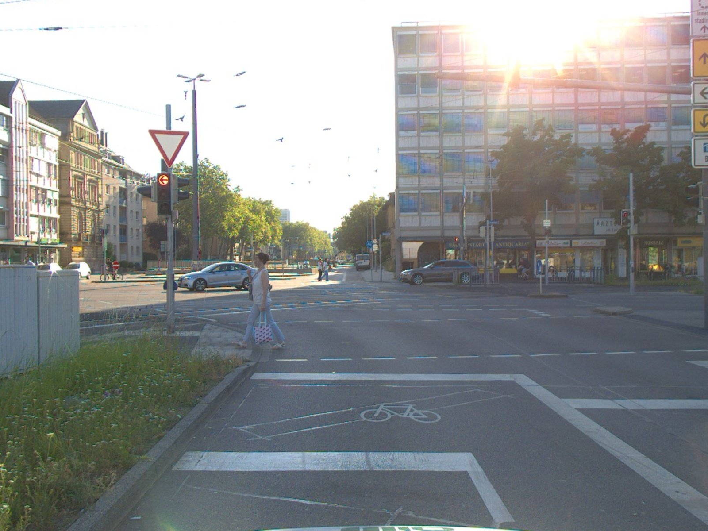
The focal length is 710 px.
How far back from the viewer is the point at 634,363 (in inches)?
415

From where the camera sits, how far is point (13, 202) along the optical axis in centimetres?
7255

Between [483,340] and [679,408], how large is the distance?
6.25 m

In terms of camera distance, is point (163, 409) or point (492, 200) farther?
point (492, 200)

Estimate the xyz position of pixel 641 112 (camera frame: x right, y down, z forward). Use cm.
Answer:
(2291, -1161, 5664)

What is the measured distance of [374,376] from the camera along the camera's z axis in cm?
935

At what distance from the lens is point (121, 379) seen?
732 centimetres

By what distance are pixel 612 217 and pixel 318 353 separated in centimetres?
4827

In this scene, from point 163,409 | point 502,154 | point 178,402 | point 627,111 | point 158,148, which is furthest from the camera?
point 627,111

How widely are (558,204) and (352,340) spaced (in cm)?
4402

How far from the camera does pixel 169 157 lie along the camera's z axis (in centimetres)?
1455

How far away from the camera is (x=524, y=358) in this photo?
11.2m

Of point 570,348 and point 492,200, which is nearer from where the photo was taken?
point 570,348

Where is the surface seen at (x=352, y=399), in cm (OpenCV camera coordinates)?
(-2, 141, 788)

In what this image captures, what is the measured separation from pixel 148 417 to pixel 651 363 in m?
7.66

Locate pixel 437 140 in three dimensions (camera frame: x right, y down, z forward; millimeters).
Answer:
(6781, -9734, 58008)

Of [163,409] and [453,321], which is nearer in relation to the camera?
[163,409]

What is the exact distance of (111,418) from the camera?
5682 millimetres

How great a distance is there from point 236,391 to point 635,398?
449 cm

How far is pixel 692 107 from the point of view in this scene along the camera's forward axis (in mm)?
15800

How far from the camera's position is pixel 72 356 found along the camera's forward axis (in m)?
7.91

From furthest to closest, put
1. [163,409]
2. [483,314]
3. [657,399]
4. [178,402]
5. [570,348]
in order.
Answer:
1. [483,314]
2. [570,348]
3. [657,399]
4. [178,402]
5. [163,409]

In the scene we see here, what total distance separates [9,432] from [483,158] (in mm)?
54572
